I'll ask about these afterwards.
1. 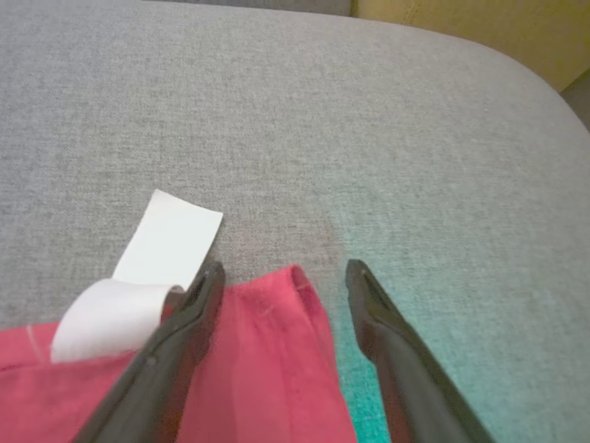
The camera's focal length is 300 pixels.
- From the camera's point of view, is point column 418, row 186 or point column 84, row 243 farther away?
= point column 418, row 186
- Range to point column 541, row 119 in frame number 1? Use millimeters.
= 193
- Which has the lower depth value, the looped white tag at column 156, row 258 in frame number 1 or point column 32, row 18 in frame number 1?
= looped white tag at column 156, row 258 in frame number 1
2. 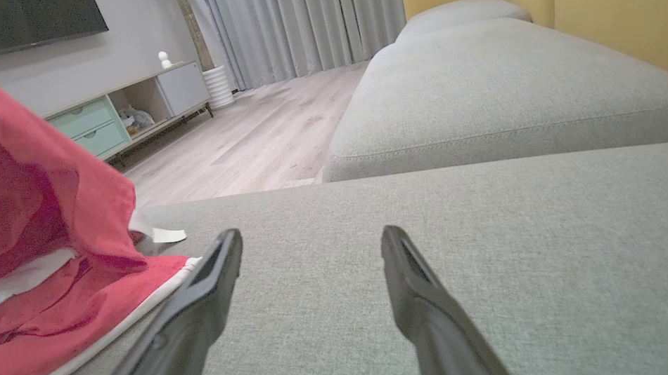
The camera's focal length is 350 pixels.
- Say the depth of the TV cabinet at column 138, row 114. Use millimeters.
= 2457
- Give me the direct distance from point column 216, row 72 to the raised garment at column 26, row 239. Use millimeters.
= 3158
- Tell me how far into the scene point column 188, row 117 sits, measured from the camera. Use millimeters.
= 3201
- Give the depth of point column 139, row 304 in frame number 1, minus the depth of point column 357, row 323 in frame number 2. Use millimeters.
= -114
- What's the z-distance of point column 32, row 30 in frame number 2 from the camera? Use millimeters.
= 1894
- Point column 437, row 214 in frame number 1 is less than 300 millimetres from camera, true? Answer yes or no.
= yes
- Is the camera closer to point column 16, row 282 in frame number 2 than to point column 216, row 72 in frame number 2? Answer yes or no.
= yes
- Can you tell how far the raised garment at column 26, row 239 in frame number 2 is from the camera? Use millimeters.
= 274
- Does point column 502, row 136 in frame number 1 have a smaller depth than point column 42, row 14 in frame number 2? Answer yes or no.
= yes
